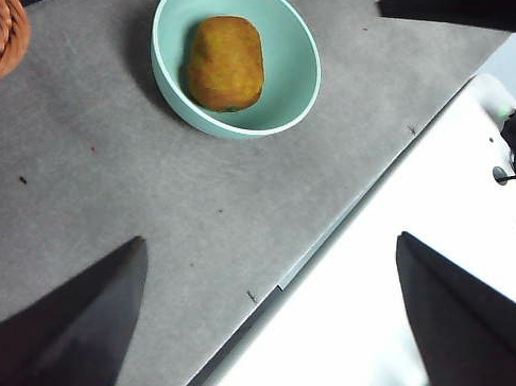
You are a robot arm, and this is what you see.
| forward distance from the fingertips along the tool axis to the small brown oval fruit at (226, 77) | 8 in |
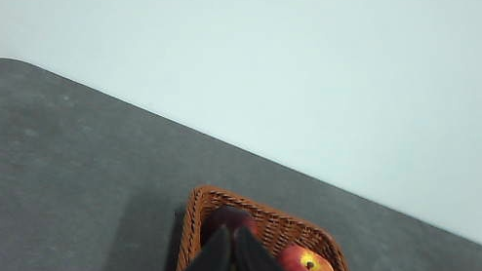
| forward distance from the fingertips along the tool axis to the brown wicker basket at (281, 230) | 14 in |
